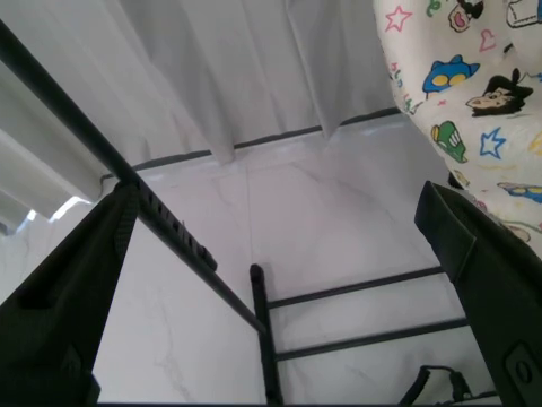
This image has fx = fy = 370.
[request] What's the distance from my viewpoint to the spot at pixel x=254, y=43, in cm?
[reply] around 106.6 cm
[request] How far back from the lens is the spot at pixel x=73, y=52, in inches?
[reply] around 39.4 in
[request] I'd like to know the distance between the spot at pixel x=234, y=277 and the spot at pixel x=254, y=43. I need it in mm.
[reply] around 701 mm
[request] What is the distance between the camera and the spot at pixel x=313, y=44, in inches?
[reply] around 41.5 in
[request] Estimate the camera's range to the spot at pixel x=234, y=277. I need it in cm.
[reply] around 112.1 cm
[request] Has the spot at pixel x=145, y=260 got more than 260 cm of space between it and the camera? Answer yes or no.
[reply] no
